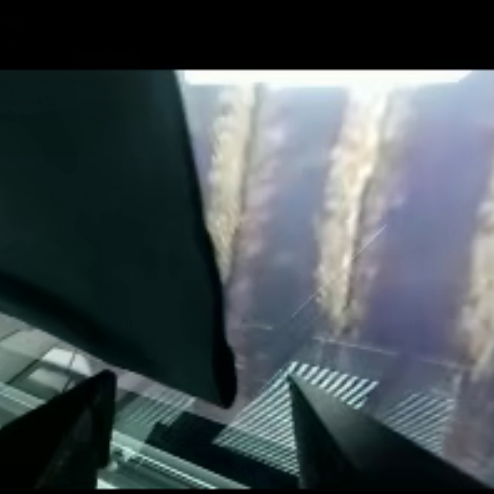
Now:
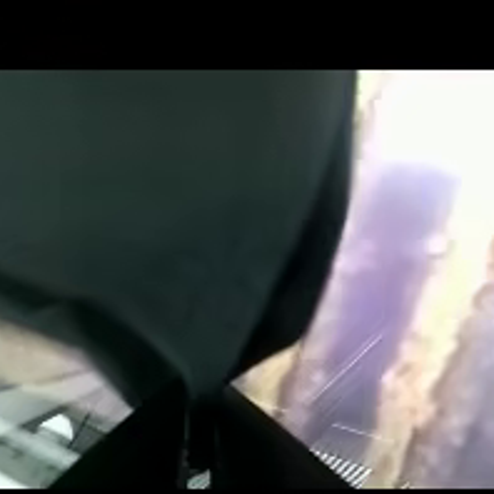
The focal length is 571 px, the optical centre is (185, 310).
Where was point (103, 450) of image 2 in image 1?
on the gripper
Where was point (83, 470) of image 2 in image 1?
on the gripper
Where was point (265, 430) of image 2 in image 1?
on the gripper
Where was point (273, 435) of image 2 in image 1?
on the gripper
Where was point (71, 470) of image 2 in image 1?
on the gripper
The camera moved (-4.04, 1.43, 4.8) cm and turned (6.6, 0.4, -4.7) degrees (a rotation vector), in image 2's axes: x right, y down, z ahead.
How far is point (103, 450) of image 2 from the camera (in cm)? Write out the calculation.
In image 1: it moves with the camera, so can't triangulate
Estimated depth ~ 11.2 cm
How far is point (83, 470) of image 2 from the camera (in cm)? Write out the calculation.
In image 1: it moves with the camera, so can't triangulate
Estimated depth ~ 10.3 cm
